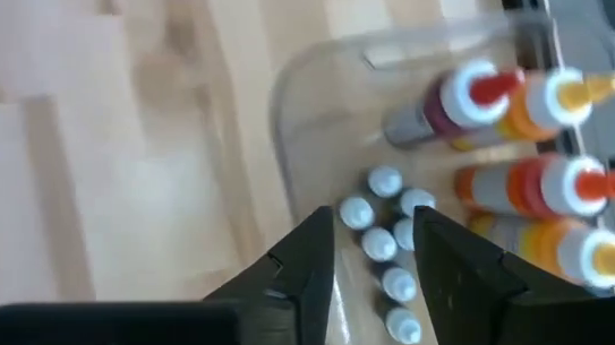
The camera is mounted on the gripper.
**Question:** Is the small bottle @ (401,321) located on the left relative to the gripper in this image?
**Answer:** no

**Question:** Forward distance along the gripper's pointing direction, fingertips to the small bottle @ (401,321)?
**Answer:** 3.3 inches

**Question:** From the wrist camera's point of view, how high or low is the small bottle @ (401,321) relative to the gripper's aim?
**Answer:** down 4.6 inches

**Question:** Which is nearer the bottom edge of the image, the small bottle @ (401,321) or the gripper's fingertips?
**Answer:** the small bottle @ (401,321)

